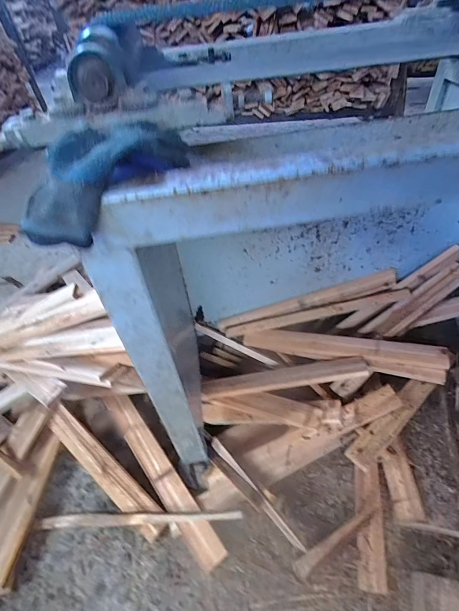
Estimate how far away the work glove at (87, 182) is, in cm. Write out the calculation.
Edge pixels: (32, 242), (171, 130)
Actual span ≈ 17.5 cm
Span in pixels = √((171 - 32)² + (242 - 130)²) = 179 px
Focal length ≈ 340 px
Depth = focal length · actual span / span in pixels = 340 · 17.5 / 179 = 33.2 cm
